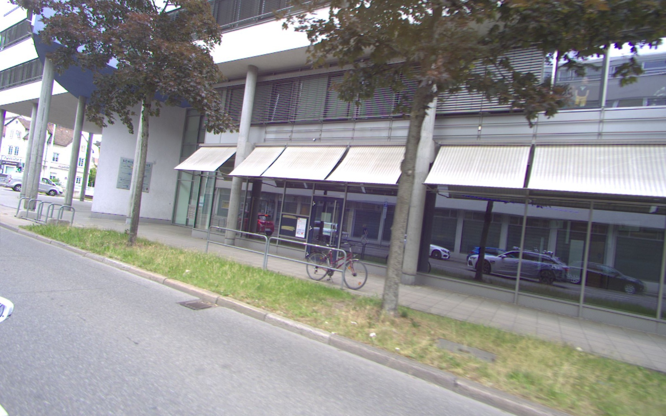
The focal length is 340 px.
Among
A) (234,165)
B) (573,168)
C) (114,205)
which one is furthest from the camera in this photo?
(114,205)

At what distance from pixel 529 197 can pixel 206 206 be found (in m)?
13.4

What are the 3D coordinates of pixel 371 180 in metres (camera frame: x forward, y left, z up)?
(9.82, -1.07, 1.01)

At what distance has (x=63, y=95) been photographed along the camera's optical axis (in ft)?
72.4

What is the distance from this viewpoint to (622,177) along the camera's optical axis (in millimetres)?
7229

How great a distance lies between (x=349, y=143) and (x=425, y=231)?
3794 millimetres

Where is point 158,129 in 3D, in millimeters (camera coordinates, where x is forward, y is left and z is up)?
(20440, 10507, 5070)

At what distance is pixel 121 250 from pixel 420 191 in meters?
7.93

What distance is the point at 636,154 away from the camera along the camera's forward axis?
757 centimetres

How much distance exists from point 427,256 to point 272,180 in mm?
6512

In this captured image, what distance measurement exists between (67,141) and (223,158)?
77.9 metres

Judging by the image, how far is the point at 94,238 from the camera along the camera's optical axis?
9091mm

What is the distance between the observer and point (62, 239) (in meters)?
9.34

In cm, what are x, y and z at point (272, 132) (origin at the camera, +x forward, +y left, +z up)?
(1375, 250, 328)

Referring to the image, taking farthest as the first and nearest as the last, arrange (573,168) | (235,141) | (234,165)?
(235,141) → (234,165) → (573,168)

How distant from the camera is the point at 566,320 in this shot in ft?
25.2

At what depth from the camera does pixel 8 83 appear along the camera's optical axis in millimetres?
27000

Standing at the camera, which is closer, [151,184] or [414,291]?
[414,291]

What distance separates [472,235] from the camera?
65.3ft

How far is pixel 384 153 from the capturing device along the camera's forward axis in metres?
10.7

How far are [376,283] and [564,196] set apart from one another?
5.14m

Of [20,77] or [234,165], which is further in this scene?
[20,77]

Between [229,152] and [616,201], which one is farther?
[229,152]
